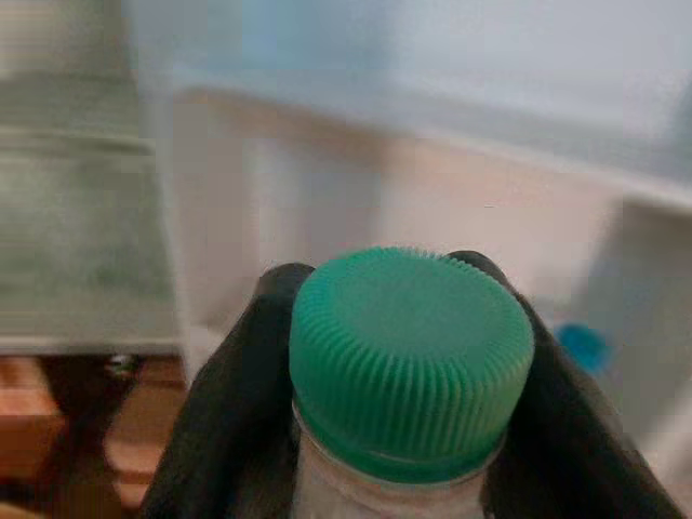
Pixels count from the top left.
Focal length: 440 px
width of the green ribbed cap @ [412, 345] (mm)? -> 32
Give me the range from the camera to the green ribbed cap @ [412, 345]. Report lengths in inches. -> 2.3
